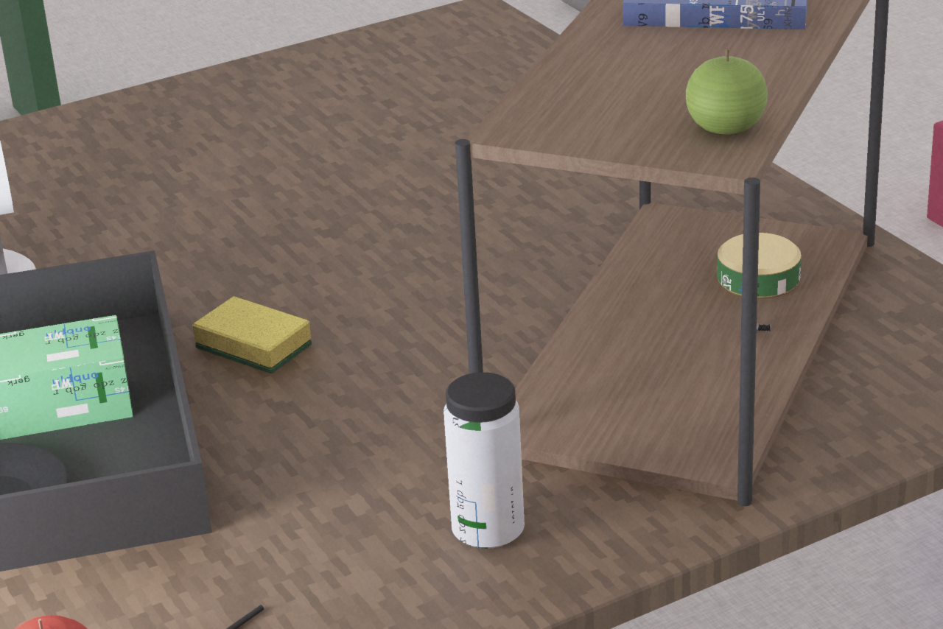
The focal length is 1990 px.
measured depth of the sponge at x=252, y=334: 1.99 m
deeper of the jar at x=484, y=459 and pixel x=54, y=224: pixel x=54, y=224
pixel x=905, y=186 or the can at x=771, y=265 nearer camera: the can at x=771, y=265
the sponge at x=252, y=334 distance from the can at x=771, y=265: 0.53 m
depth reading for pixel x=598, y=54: 1.83 m
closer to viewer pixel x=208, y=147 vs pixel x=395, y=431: pixel x=395, y=431
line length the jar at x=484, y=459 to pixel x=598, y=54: 0.41 m
